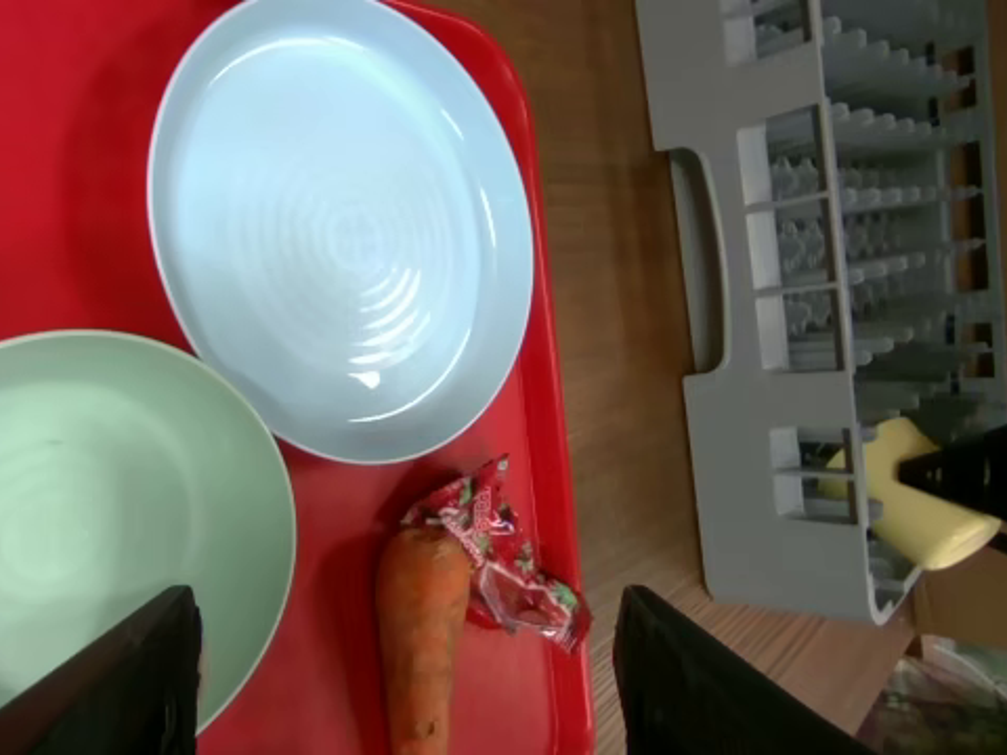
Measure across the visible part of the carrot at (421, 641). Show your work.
Actual span ≈ 3.0 cm
Opposite edges: (380, 638), (455, 644)
Apparent span = √((455 − 380)² + (644 − 638)²) = 75 px
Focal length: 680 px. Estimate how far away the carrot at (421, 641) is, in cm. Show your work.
Distance = focal length × actual span ÷ apparent span = 680 × 3.0 ÷ 75 = 27.2 cm
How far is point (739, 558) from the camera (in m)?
0.463
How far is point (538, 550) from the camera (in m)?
0.358
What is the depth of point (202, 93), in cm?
23.8
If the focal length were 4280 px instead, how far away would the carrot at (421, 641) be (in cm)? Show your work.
Distance = focal length × actual span ÷ apparent span = 4280 × 3.0 ÷ 75 = 171.2 cm
